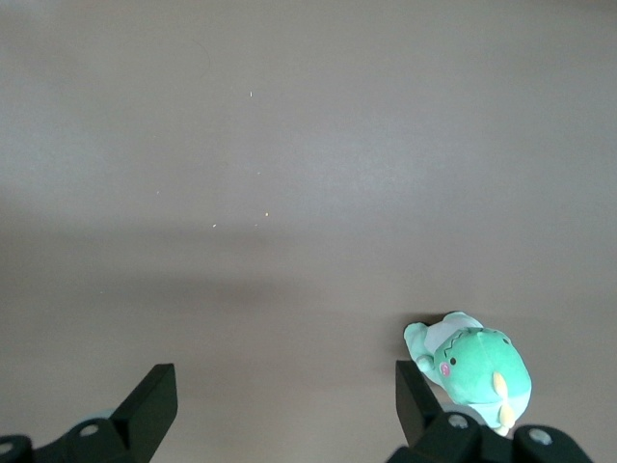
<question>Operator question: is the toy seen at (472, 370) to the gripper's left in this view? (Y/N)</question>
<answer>N.</answer>
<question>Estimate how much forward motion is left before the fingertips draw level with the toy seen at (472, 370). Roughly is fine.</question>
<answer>24 centimeters.</answer>
